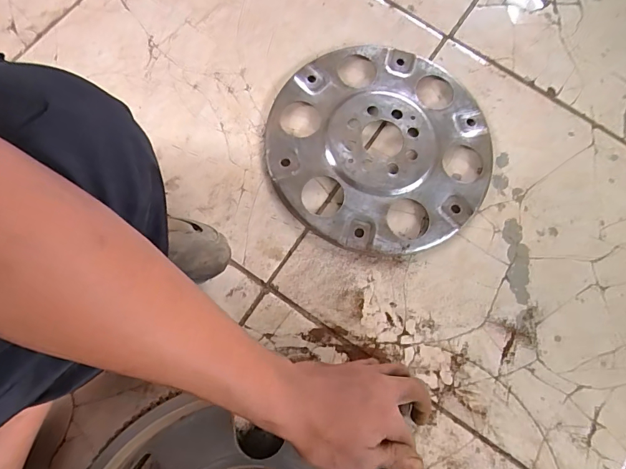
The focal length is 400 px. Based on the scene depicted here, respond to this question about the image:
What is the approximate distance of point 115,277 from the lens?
0.199 meters

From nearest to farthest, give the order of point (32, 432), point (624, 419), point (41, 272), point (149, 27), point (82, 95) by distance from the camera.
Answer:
point (41, 272), point (82, 95), point (32, 432), point (624, 419), point (149, 27)

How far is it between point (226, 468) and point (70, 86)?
0.332 m

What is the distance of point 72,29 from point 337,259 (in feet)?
1.449

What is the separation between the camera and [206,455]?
1.193ft

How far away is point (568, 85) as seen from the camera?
49.9cm

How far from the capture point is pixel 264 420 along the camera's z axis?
0.280 m

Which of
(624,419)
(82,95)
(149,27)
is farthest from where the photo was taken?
(149,27)

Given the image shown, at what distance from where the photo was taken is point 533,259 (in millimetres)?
446

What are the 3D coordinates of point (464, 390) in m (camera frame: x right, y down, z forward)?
(0.156, 0.159, 0.410)

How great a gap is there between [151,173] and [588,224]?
467 mm

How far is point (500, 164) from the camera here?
475 millimetres

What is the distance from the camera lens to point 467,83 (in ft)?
1.629

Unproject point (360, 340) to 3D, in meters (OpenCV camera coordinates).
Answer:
(0.049, 0.112, 0.419)

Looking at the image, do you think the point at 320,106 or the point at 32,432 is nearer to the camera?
the point at 32,432

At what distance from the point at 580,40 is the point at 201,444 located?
64.3cm

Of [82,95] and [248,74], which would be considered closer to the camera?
[82,95]

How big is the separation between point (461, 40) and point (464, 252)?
0.910 feet

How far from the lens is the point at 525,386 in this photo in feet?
1.354

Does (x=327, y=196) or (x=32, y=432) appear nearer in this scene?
(x=32, y=432)

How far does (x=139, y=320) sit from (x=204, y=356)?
4.9 cm

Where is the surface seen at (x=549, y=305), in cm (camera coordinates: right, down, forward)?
(25.7, 7.8, 43.4)

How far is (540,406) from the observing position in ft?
1.338
